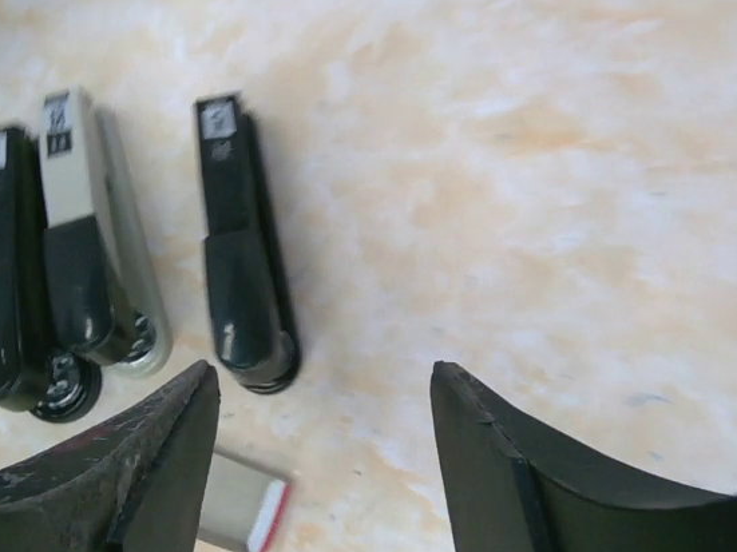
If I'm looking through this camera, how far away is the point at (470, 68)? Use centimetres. 32.7 cm
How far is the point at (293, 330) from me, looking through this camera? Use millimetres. 298 mm
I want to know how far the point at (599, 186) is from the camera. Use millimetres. 313 mm
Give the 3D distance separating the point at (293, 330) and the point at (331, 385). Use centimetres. 3.4 cm
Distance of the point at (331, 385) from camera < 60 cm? yes
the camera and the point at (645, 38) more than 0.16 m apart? yes
